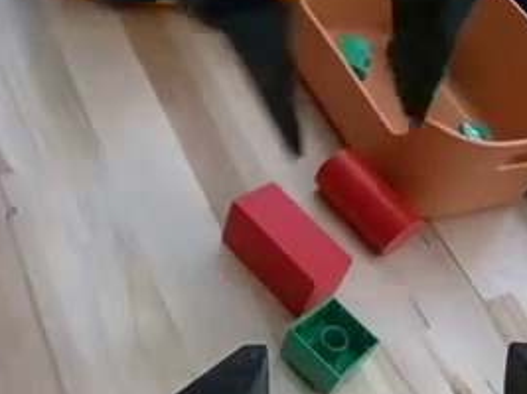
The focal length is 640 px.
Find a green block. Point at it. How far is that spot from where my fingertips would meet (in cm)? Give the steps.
Where the fingertips would meet: pixel (388, 373), depth: about 10.9 cm
Green block: pixel (328, 341), depth: about 30.4 cm
Ahead = object depth - fingertip depth = 30.4 - 10.9 = 19.5 cm
Right of the fingertips: about -0.9 cm
Down from the fingertips: about 1.8 cm
Distance = sqrt(ahead^2 + right^2 + down^2) = sqrt(19.5^2 + (-0.9)^2 + 1.8^2) = 19.6 cm
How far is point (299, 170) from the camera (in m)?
0.39
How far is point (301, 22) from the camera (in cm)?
41.2
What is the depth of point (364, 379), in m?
0.31
